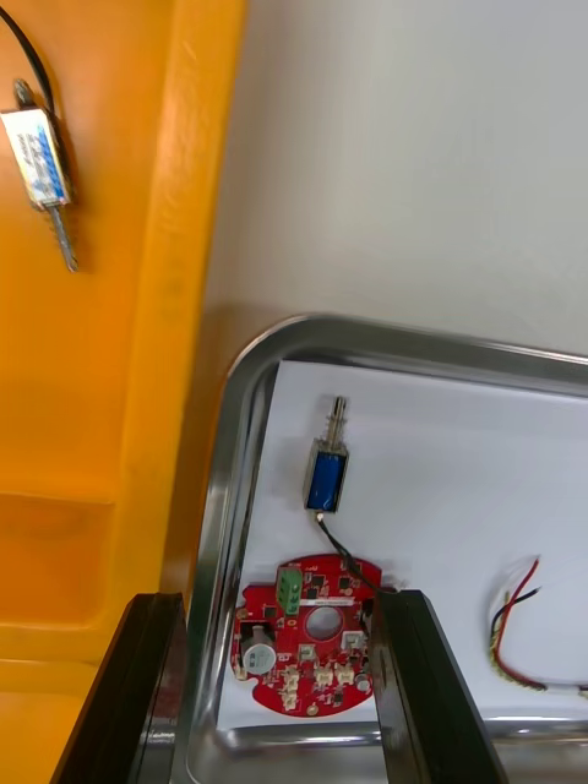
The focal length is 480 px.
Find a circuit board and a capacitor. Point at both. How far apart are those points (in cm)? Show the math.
Circuit board: pixel (305, 641), depth ~ 24.3 cm
Capacitor: pixel (257, 652), depth ~ 22.2 cm
Difference in the image plane ~ 2.4 cm
Depth difference = 24.3 - 22.2 = 2.1 cm
Straight-line distance = sqrt(difference in the image plane**2 + depth difference**2) = sqrt(2.4**2 + 2.1**2) = 3.2 cm
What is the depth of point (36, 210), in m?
0.176
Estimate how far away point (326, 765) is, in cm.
25.9
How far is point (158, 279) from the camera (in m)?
0.127
